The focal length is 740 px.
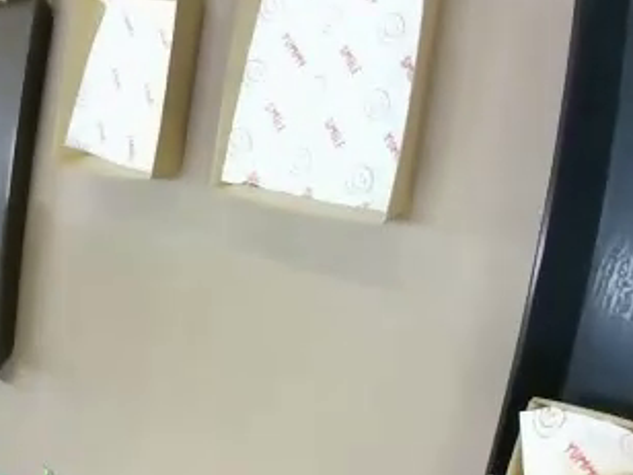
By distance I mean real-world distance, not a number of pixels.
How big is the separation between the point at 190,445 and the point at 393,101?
0.274 m

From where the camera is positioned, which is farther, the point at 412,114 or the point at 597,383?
the point at 412,114

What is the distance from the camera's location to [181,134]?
1.676 ft

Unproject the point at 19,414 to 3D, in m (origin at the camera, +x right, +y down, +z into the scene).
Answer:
(-0.281, 0.166, 0.654)

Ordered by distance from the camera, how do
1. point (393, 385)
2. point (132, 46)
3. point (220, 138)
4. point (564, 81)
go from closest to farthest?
point (564, 81) < point (393, 385) < point (220, 138) < point (132, 46)

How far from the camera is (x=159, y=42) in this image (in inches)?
21.02

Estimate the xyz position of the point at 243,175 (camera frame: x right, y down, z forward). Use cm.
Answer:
(-4.5, -3.9, 46.2)

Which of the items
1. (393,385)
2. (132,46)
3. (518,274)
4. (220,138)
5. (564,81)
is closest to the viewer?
(564,81)

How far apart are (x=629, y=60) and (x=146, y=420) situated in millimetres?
410

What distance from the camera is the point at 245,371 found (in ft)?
1.550

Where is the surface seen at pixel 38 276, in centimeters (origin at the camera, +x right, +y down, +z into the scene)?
(-24.9, 3.3, 63.5)

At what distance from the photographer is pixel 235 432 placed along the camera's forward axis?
0.478 m

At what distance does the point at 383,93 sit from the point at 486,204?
0.288 feet

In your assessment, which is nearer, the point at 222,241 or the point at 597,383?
the point at 597,383

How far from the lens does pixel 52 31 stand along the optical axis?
633 mm

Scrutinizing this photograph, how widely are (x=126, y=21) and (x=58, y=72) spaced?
0.359 ft

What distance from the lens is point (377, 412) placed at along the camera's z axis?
1.345 ft

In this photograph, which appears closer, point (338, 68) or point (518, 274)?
point (518, 274)

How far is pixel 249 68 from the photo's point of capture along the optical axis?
1.525 feet

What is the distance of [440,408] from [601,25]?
210 millimetres

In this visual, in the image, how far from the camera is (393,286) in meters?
0.407

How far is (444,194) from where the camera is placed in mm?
389

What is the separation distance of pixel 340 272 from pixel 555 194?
5.82 inches
